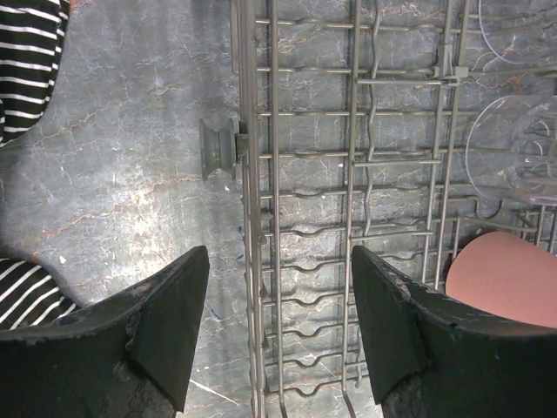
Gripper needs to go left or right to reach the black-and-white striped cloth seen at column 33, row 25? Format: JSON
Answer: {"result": "left"}
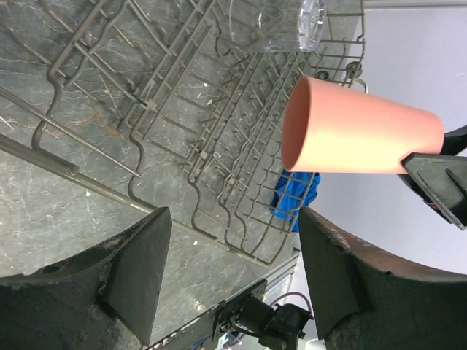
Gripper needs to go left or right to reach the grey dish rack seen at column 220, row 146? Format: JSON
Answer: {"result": "left"}
